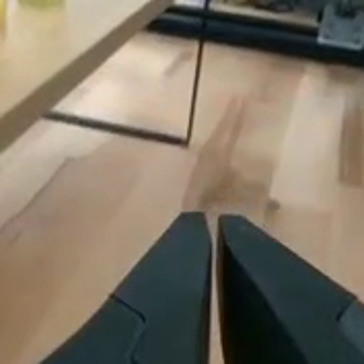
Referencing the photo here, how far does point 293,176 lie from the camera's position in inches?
21.31

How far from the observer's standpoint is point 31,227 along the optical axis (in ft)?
1.452

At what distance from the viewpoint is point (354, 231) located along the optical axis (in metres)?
0.487

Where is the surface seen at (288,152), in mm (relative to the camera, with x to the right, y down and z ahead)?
(91, -25, 574)

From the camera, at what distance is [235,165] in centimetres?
54.4

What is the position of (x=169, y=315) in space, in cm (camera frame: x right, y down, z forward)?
(-0.1, 1.4, 7.1)

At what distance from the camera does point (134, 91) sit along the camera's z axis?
2.136ft

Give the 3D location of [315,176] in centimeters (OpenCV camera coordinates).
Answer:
(10.7, -0.6, 54.6)

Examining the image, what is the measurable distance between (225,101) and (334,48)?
0.642 ft

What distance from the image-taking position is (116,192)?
490 mm

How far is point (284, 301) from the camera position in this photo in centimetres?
7.6

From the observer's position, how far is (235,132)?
1.948 ft

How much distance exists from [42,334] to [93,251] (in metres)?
0.078

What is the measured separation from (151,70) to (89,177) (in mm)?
224

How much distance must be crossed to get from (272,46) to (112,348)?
76.0 centimetres

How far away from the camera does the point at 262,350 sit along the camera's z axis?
0.079m
